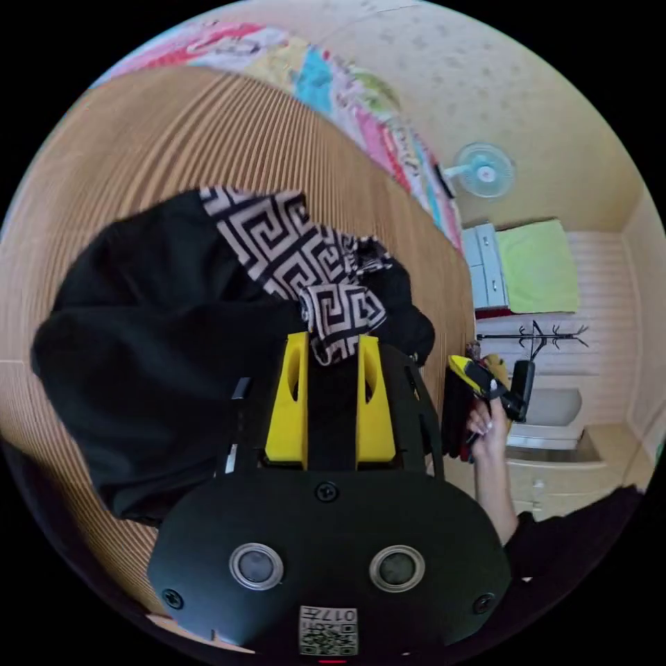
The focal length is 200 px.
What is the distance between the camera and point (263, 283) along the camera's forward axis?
0.161 m

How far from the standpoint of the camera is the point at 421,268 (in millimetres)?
436

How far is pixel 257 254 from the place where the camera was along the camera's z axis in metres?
0.152

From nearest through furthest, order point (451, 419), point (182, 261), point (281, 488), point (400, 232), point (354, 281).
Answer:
1. point (281, 488)
2. point (182, 261)
3. point (354, 281)
4. point (400, 232)
5. point (451, 419)

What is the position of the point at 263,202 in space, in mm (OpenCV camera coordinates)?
(-63, -120, 139)

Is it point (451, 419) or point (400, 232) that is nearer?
point (400, 232)

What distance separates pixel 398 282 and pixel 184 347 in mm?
315

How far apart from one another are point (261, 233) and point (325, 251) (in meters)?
0.077

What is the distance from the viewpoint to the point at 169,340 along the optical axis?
10.5 centimetres

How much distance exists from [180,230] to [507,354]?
246.2cm

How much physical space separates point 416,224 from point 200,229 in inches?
20.17

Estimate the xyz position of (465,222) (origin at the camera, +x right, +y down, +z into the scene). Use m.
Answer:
(1.305, -1.187, 1.503)

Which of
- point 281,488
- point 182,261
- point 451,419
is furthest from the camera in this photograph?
point 451,419

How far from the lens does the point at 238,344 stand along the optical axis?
141 millimetres

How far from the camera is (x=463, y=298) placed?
0.758 meters

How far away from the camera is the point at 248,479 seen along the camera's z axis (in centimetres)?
4.8

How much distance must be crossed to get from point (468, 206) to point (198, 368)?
83.03 inches

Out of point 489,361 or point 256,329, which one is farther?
point 489,361

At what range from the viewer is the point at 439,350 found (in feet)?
1.678

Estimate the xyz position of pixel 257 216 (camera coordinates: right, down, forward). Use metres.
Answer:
(-0.068, -0.108, 0.142)

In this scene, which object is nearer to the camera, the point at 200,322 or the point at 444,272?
the point at 200,322

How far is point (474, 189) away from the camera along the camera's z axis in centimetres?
74.0

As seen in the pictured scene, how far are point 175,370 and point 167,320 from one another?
0.114 ft
